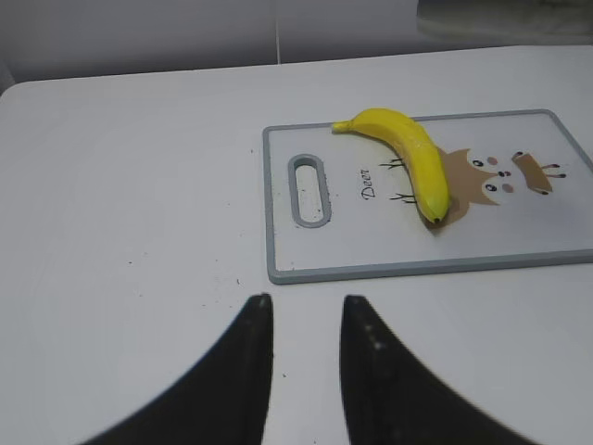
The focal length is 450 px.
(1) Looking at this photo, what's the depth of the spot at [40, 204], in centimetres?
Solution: About 48.7 centimetres.
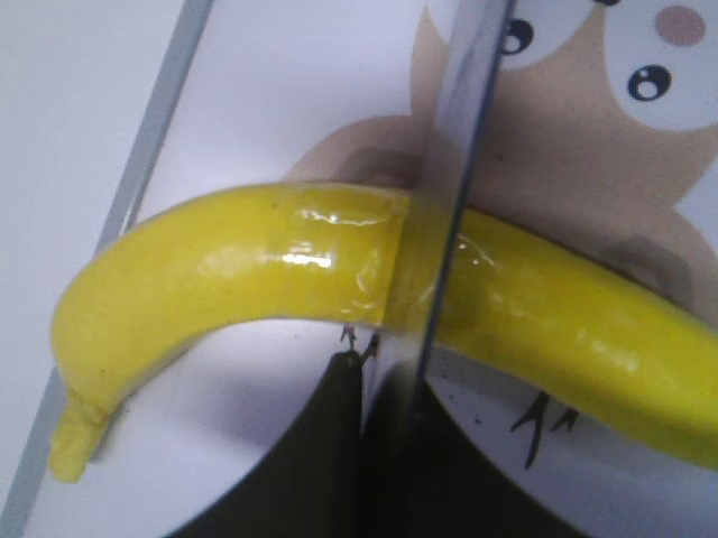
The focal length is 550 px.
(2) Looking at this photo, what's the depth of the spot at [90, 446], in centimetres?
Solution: About 15.1 centimetres.
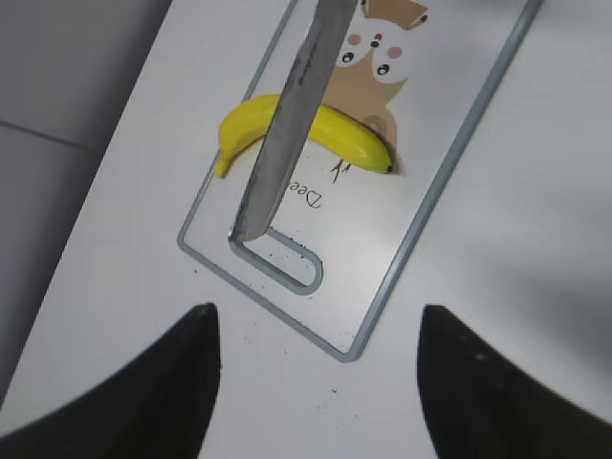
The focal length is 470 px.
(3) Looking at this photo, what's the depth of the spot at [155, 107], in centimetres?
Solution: About 53.7 centimetres.
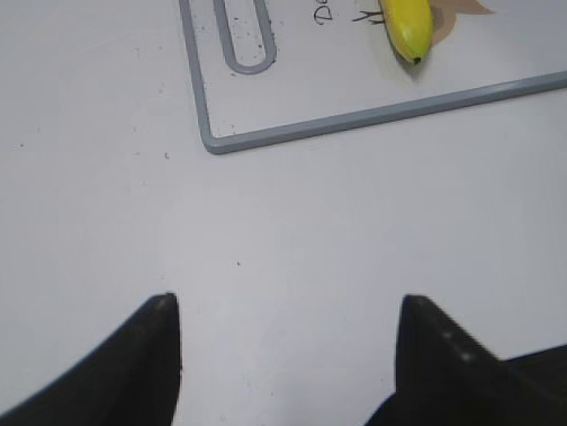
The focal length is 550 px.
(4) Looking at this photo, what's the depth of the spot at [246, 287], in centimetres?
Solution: About 36.2 centimetres.
